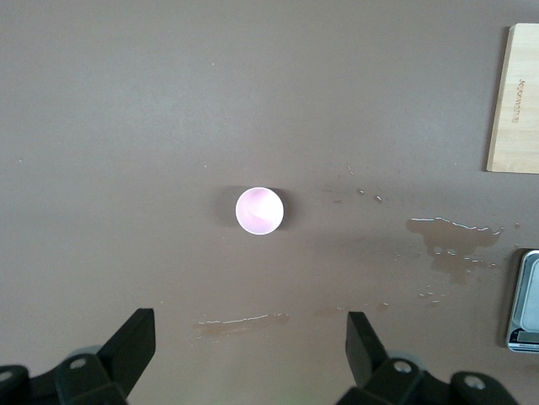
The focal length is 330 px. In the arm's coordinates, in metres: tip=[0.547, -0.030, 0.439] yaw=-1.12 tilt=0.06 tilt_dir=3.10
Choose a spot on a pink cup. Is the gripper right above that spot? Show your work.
Pink cup: at (258, 207)
Going straight down, the gripper lands at: (273, 209)
Error right in the picture ≈ -0.025 m
Error up in the picture ≈ 0.002 m
Picture right, in the arm's axes = (cos(yaw), sin(yaw)) = (cos(-1.12), sin(-1.12)) = (0.436, -0.900)
Picture up, in the arm's axes = (-sin(yaw), cos(yaw)) = (0.900, 0.436)
Move = error right * picture right + error up * picture up = -0.025 * (0.436, -0.900) + 0.002 * (0.900, 0.436) = (-0.009, 0.023) m
Goal = tip + move = (0.547, -0.030) + (-0.009, 0.023) = (0.538, -0.007) m
Distance to move = sqrt((-0.009)^2 + 0.023^2) = 0.025 m
Lined up (within 0.02 m)? 0.025 >= 0.02, so no
